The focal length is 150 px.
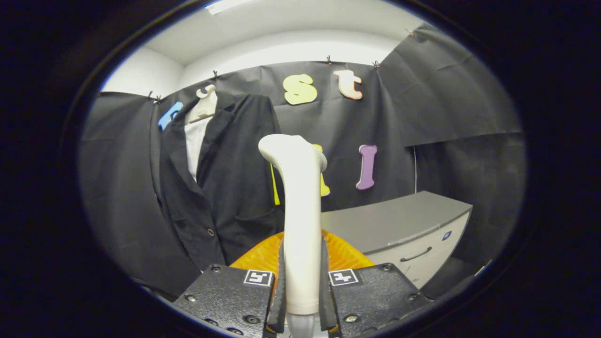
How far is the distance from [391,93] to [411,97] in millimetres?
199

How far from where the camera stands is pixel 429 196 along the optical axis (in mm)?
487

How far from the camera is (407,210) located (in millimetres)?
432

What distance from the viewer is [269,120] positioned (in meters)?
0.377

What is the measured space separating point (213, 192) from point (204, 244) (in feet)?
0.591

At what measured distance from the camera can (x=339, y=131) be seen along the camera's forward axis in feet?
2.633

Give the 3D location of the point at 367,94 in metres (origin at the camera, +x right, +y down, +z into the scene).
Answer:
(0.411, -0.575, 0.801)

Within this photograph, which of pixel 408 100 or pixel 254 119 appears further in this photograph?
pixel 408 100

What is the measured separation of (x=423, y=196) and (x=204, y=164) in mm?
818

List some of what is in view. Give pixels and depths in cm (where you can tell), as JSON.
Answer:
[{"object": "white garment steamer", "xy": [300, 206]}, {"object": "grey cabinet", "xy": [399, 225], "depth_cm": 35.1}, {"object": "pale hanger", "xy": [204, 105]}, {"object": "black jacket", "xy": [221, 188], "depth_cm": 31.9}, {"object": "white shirt", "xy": [195, 141], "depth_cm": 32.8}]

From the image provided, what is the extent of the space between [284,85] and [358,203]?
939 mm

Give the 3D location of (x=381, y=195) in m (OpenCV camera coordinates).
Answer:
(0.485, 0.172, 0.862)

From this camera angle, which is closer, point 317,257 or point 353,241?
point 317,257

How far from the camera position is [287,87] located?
77.3cm

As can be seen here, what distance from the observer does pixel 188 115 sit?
0.334 meters

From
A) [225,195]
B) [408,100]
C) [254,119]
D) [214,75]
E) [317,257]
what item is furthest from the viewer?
[214,75]

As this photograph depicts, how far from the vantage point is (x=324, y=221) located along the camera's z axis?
0.503m

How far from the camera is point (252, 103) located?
0.362 m
